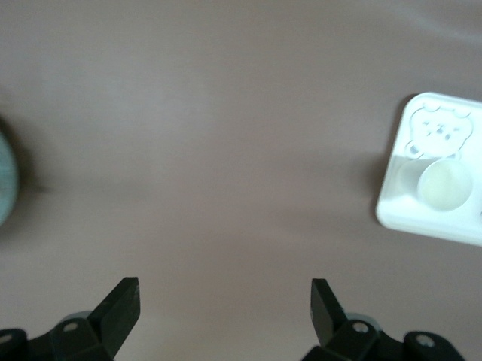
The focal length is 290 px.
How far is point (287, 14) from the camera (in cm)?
43.9
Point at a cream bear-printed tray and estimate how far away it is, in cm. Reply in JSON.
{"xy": [440, 125], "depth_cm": 45.8}
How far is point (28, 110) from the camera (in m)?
0.469
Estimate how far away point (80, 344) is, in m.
0.097
